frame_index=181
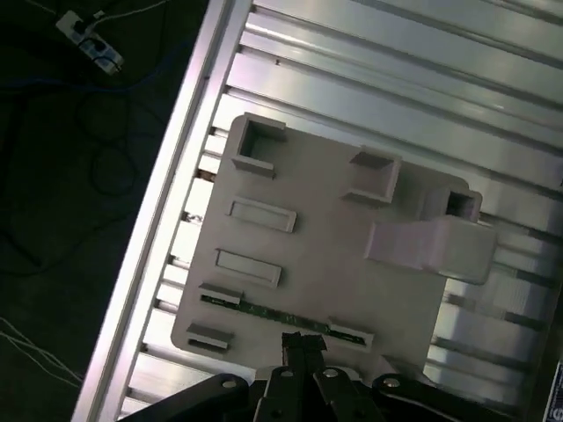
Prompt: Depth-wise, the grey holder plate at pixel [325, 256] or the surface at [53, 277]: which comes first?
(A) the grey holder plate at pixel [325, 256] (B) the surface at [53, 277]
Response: A

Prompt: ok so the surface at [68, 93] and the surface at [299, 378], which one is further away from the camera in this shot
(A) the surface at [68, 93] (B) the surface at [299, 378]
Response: A

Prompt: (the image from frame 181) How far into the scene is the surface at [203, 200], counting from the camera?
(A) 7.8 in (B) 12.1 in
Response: B

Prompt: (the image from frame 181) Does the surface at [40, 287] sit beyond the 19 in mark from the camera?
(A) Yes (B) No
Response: A

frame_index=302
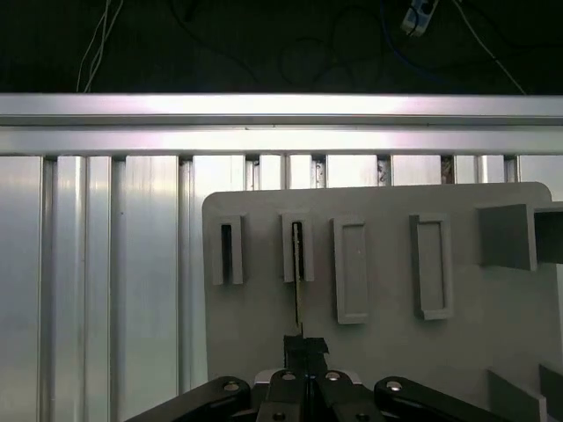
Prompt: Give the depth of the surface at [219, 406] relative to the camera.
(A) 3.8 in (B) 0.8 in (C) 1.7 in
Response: A

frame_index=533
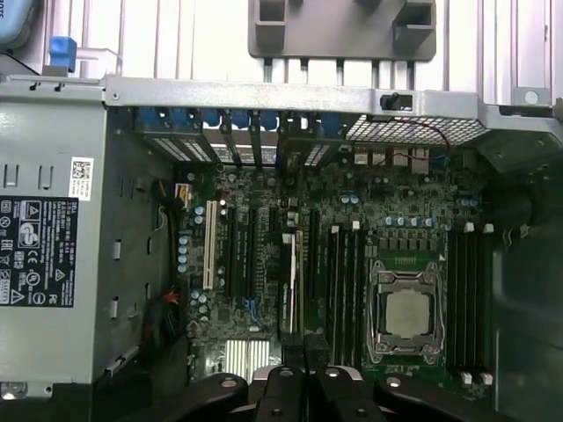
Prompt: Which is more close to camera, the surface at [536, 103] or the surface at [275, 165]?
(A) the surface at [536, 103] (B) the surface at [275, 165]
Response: A

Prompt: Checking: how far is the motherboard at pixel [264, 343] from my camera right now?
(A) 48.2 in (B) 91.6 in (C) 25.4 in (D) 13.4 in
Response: D

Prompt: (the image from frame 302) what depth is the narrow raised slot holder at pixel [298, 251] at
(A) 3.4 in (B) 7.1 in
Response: B

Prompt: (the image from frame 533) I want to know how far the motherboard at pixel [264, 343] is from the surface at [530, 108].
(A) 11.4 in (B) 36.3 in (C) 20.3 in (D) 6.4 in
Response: A

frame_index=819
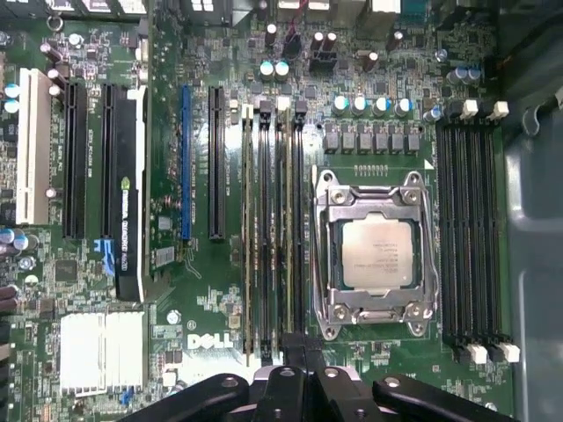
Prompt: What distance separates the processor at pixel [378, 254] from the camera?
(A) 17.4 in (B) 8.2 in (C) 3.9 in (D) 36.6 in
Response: B

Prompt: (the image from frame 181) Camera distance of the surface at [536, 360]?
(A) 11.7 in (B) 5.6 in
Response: A

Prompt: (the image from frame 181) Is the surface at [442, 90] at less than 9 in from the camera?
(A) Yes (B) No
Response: B

